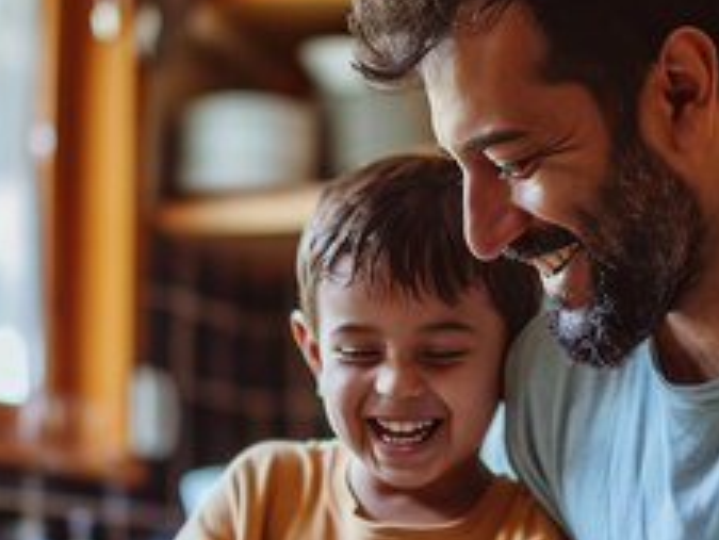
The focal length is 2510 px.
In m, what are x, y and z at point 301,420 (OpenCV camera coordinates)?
(-0.08, 0.22, 3.60)

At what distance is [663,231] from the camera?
1506mm

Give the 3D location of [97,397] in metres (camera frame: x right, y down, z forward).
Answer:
(-0.33, 0.16, 3.16)

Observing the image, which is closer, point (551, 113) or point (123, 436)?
point (551, 113)

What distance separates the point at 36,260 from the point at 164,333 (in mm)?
250

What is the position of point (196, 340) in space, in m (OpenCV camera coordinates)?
(-0.22, 0.09, 3.40)

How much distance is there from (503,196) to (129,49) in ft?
5.91

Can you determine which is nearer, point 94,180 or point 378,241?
point 378,241

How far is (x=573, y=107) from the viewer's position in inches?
58.6

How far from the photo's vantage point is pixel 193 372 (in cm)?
340

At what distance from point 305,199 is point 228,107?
0.18 meters

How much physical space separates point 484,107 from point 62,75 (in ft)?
5.90

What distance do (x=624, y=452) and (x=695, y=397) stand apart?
9 centimetres

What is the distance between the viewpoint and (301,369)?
3617mm

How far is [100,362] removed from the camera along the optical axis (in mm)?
3161

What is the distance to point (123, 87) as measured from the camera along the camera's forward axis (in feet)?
10.6

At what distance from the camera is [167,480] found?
3.34m

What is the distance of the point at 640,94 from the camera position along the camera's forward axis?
1.52 meters

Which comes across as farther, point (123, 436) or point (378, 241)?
point (123, 436)

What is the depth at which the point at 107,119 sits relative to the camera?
3226 millimetres

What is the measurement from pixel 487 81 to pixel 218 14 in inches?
74.6
